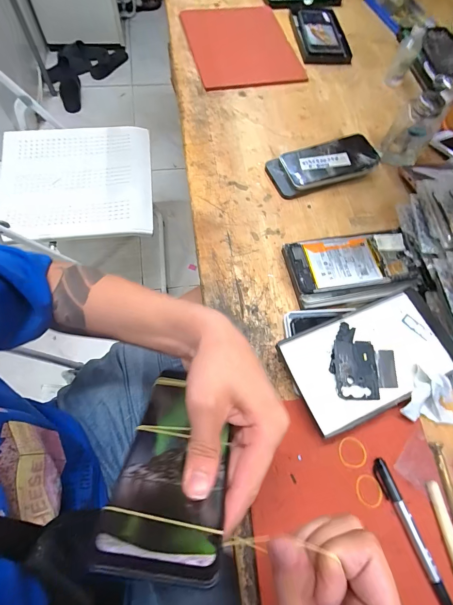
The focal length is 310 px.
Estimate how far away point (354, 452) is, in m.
0.324
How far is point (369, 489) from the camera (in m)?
0.311
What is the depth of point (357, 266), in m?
0.401
